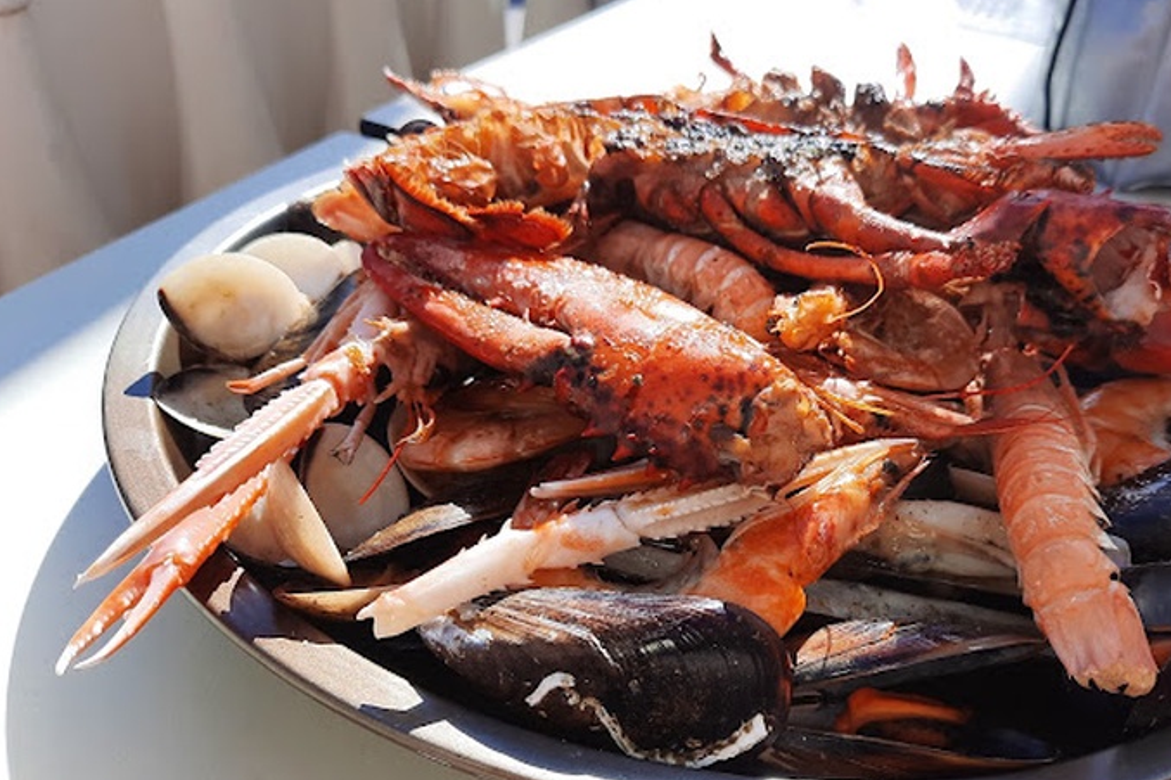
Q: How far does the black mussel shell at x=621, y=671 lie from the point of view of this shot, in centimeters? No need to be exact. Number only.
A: 33
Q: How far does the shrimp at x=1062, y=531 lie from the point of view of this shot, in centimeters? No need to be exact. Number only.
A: 37
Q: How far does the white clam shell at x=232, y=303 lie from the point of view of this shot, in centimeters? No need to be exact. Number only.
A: 44
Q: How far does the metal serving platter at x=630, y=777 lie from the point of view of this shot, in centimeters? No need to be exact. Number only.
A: 32
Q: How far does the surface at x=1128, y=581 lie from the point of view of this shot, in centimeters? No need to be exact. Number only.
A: 36
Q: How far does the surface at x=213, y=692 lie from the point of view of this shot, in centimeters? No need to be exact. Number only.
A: 38
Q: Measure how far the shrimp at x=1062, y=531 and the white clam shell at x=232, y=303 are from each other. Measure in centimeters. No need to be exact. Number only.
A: 24
